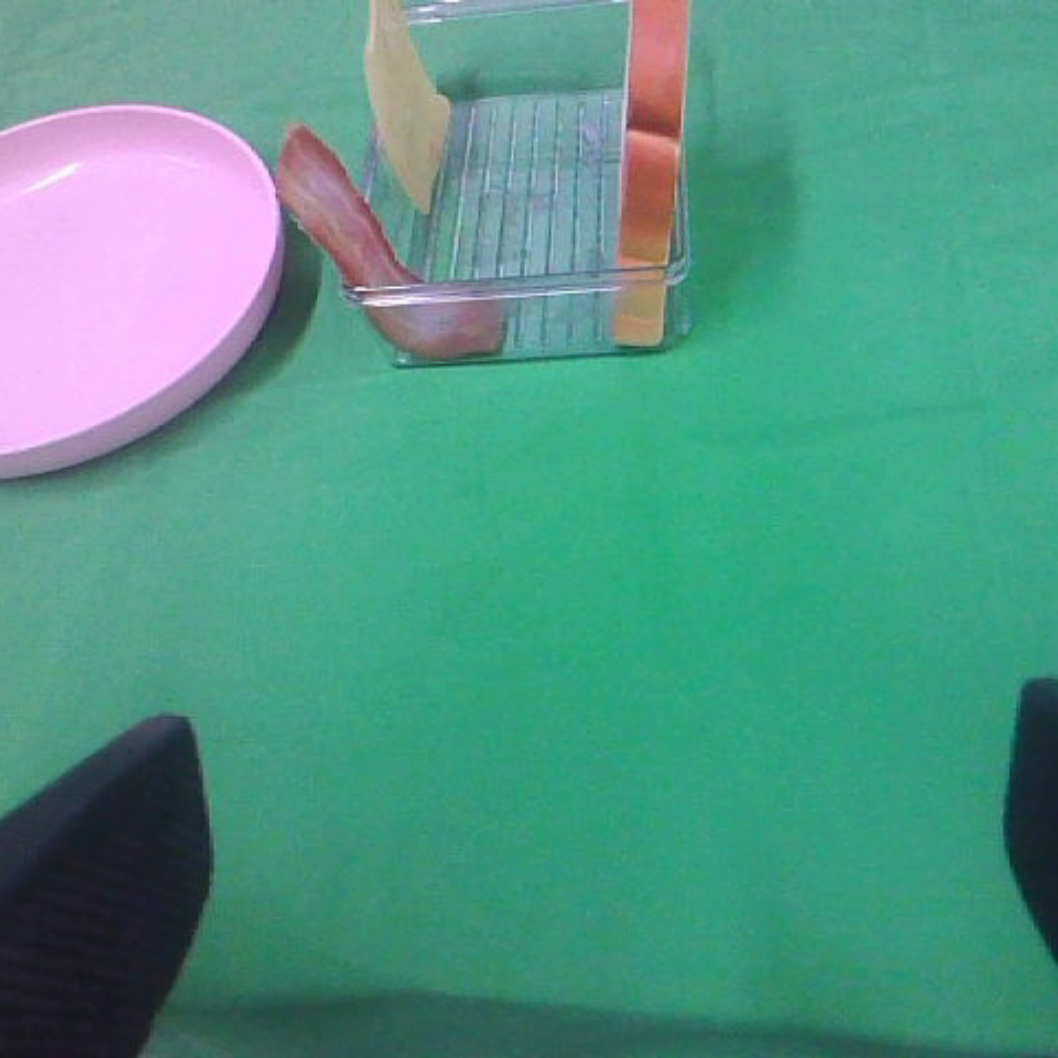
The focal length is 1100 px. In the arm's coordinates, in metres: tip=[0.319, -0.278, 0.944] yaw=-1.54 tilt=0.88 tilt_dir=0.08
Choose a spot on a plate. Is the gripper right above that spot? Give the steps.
Plate: pixel (84, 263)
Going straight down, the gripper lands at: (614, 981)
Gap right in the image ≈ -0.227 m
Gap up in the image ≈ 0.294 m
Image right, in the arm's axes = (cos(yaw), sin(yaw)) = (cos(-1.54), sin(-1.54)) = (0.031, -1.000)
Image up, in the arm's axes = (-sin(yaw), cos(yaw)) = (1.000, 0.031)
Move = gap right × image right + gap up × image up = -0.227 × (0.031, -1.000) + 0.294 × (1.000, 0.031) = (0.287, 0.236) m
Goal = tip + move = (0.319, -0.278) + (0.287, 0.236) = (0.606, -0.042) m
Length of the move = √(0.287² + 0.236²) = 0.372 m
Lined up (within 0.02 m)? 0.372 ≥ 0.02, so no
